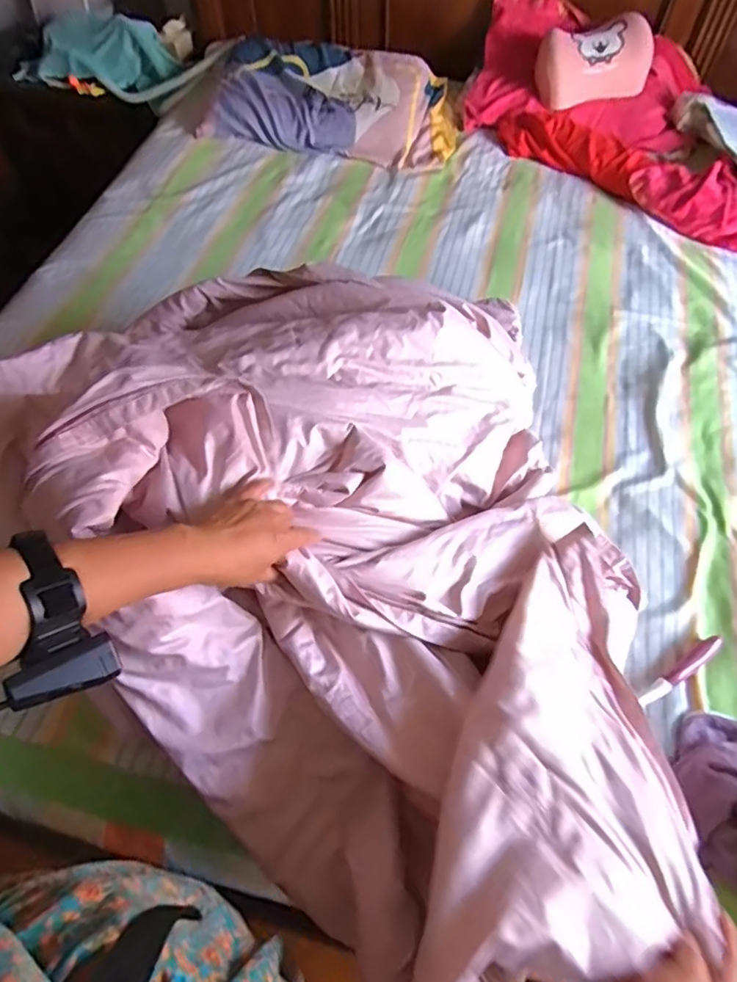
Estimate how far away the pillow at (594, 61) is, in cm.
145.8
